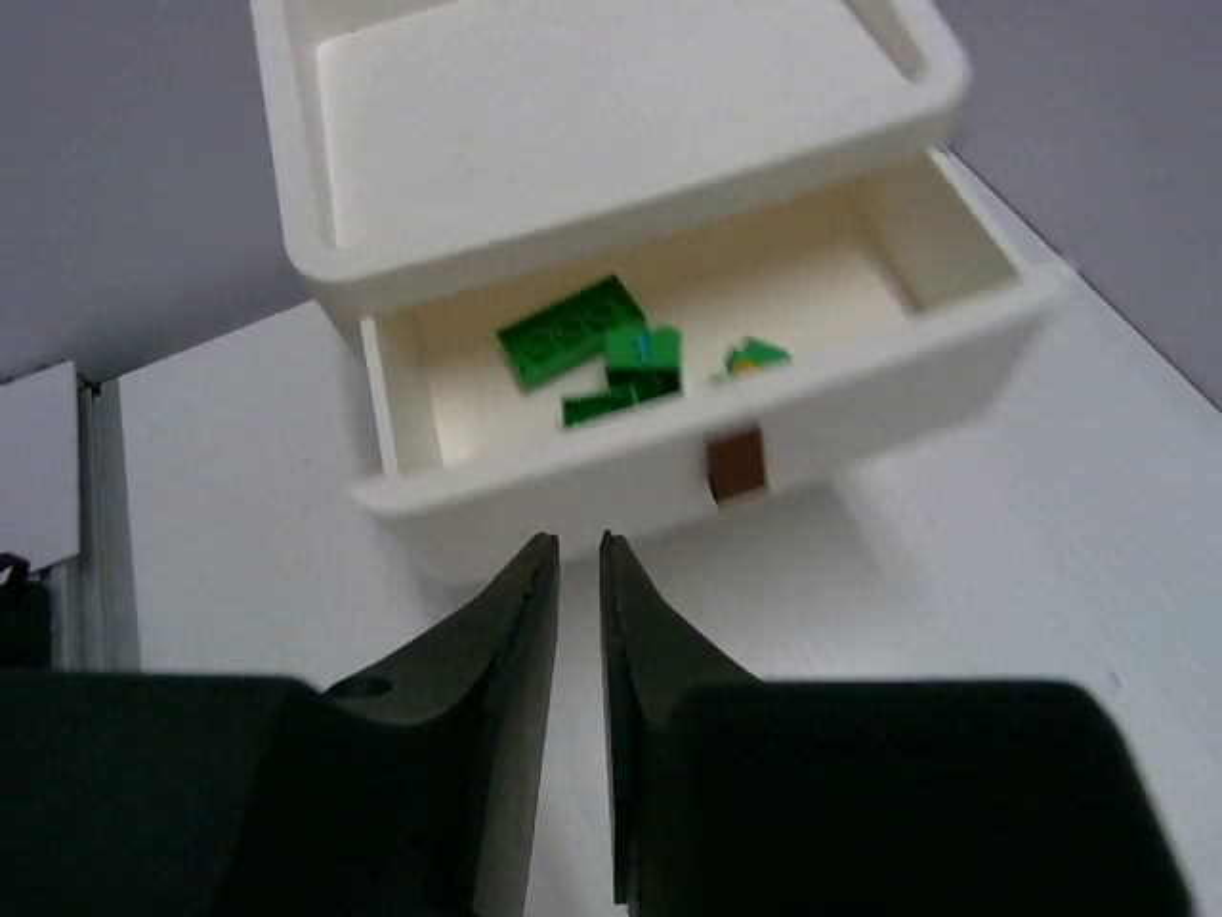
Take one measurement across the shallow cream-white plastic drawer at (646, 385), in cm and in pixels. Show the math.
Actual span ≈ 23.9 cm
Opposite edges: (384, 463), (1036, 271)
Span in the image = √((1036 − 384)² + (463 − 271)²) = 680 px
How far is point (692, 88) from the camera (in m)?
0.312
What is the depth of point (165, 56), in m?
0.469
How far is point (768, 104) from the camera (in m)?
0.302
